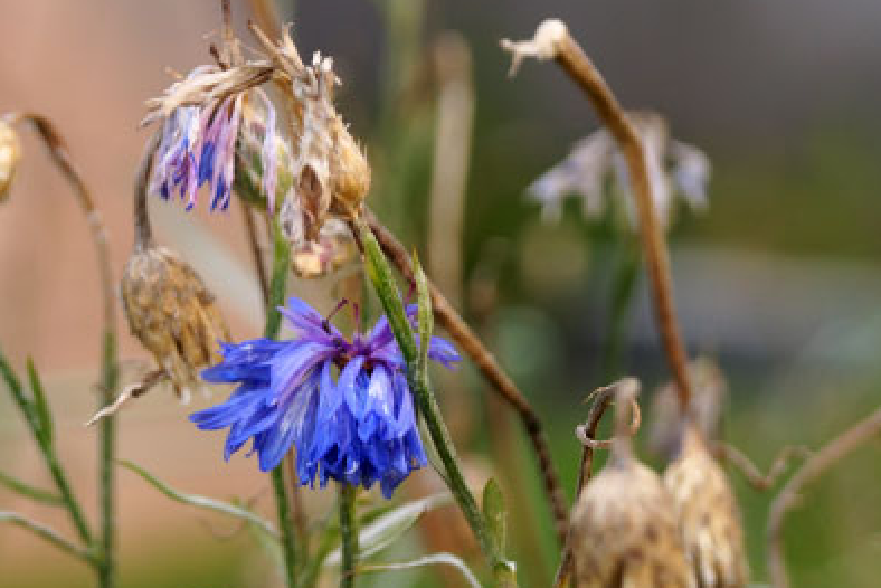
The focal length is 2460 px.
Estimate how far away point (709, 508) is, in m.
0.377
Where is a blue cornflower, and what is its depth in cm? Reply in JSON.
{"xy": [323, 401], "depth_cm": 32.8}
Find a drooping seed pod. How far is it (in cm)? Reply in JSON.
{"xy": [629, 573], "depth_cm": 32.3}
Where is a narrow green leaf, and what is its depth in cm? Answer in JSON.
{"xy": [466, 575], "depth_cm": 34.0}
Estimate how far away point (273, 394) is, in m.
0.330
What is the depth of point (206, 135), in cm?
33.2
